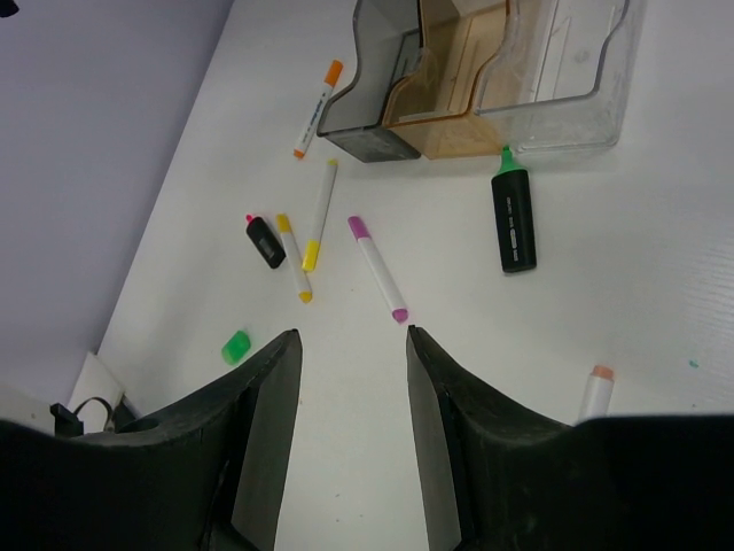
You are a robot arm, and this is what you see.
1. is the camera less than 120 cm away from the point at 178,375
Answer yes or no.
Yes
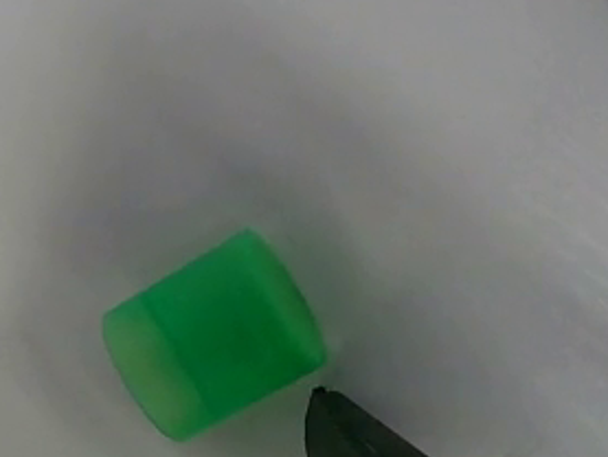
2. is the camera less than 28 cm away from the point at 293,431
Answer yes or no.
Yes
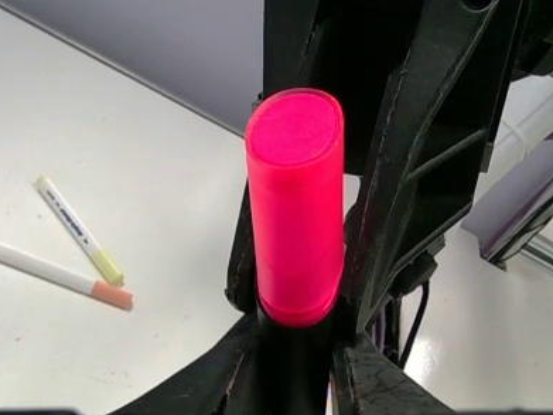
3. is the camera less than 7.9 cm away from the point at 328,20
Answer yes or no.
No
